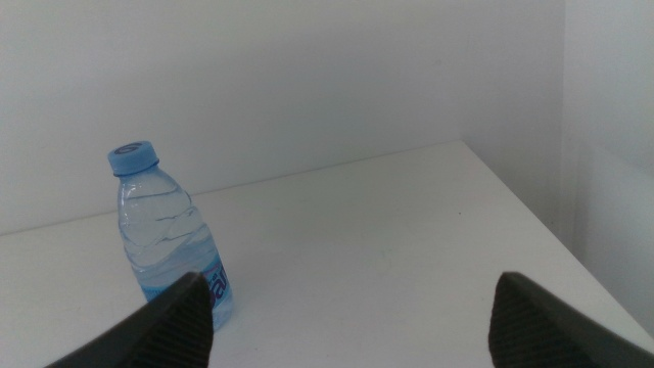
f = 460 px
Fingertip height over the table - 16.6 centimetres.
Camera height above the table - 24.6 centimetres.
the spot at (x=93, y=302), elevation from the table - 0.0 centimetres.
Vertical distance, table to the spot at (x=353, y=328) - 0.0 centimetres.
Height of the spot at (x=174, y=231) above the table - 9.6 centimetres.
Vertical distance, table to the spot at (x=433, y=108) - 5.2 centimetres.
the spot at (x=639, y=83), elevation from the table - 8.1 centimetres.
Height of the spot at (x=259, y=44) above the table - 18.0 centimetres.
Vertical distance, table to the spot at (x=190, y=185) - 1.6 centimetres.
